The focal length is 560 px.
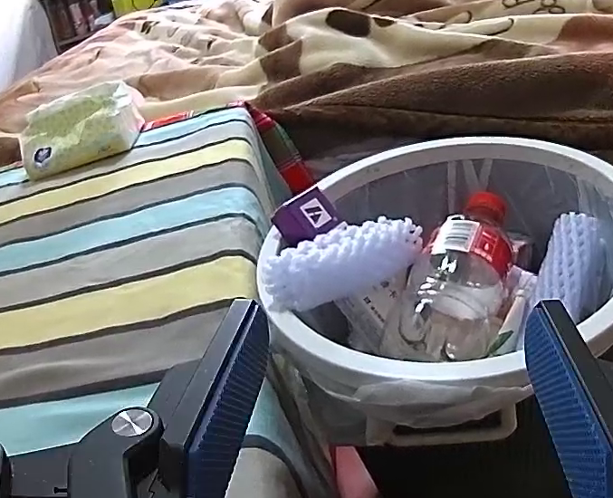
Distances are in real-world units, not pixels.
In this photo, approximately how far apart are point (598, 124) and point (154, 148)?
0.506m

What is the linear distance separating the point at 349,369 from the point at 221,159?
0.298m

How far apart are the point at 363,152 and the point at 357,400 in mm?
447

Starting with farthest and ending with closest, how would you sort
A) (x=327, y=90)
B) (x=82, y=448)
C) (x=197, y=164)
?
(x=327, y=90)
(x=197, y=164)
(x=82, y=448)

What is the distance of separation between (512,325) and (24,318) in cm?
31.6

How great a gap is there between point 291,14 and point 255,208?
69.6 cm

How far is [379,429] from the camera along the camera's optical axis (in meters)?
0.256

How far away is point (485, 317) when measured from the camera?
0.985 feet

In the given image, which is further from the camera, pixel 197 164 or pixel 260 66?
pixel 260 66

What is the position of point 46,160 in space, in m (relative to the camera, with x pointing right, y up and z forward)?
(-0.285, 0.086, 0.557)

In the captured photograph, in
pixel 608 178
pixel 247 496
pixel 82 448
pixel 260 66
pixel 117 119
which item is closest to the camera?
pixel 82 448

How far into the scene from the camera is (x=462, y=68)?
0.616 m

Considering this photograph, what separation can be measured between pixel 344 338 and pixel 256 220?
4.97 inches

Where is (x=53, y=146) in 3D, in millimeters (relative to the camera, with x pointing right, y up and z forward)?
(-281, 103, 563)

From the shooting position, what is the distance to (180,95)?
0.898 meters

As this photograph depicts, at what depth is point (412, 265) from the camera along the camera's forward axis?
33.0cm

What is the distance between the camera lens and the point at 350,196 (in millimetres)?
402

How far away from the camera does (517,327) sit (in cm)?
29.8

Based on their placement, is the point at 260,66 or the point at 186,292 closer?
the point at 186,292

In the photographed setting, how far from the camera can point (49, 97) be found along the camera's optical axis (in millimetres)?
979

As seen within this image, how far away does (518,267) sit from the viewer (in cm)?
33.9

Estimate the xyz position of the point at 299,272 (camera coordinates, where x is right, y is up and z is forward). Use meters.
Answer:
(-0.004, -0.012, 0.283)
